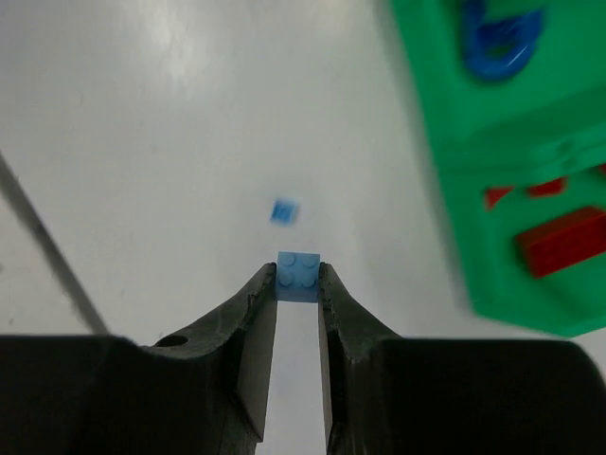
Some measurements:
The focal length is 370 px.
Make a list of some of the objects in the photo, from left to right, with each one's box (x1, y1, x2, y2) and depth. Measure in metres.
green plastic tray: [394, 0, 606, 336]; 0.221 m
red lego brick: [485, 187, 514, 210]; 0.276 m
red lego brick: [516, 207, 606, 278]; 0.282 m
red lego brick: [527, 177, 566, 197]; 0.279 m

